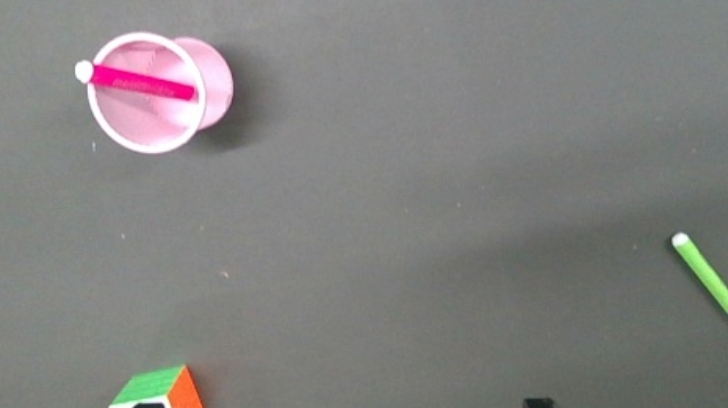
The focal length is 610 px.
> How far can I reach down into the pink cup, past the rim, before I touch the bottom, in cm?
9.4
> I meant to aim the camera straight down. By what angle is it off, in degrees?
16
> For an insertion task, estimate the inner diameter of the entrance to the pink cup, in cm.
8.2
